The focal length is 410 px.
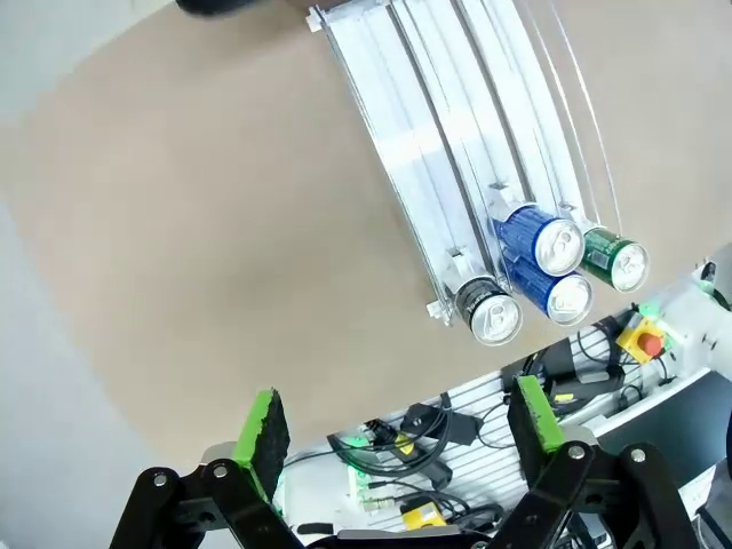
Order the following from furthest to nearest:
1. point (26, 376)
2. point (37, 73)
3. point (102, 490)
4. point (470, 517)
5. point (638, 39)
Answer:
1. point (102, 490)
2. point (26, 376)
3. point (470, 517)
4. point (37, 73)
5. point (638, 39)

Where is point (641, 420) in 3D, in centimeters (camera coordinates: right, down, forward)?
(59.7, 30.6, 72.1)

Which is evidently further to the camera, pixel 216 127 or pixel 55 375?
pixel 55 375

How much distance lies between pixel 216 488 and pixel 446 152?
42.3 centimetres

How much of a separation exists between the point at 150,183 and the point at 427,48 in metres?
0.352

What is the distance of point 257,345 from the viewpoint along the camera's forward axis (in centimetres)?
51.0

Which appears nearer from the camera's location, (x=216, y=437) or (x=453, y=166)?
(x=453, y=166)

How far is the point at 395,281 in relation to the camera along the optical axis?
0.494 meters

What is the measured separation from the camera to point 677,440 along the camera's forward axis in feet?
2.468

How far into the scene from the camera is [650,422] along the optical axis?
725 mm

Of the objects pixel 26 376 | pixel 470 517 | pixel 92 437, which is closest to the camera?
pixel 470 517

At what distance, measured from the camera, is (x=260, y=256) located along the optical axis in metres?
0.474

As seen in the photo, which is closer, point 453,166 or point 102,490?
point 453,166

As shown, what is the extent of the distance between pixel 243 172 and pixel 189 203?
7.5 centimetres

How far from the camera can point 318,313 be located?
19.70 inches

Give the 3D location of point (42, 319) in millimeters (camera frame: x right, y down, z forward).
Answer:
(-1058, 134, 1067)

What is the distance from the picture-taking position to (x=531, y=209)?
0.387 metres

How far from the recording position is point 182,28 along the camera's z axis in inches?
14.99

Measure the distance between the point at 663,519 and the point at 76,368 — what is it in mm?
1525

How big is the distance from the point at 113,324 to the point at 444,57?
1.741 ft

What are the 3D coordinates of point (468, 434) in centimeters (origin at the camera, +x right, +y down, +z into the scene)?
(19.7, 29.6, 73.8)

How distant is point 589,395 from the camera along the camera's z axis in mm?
694

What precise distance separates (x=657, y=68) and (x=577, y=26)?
0.473 ft
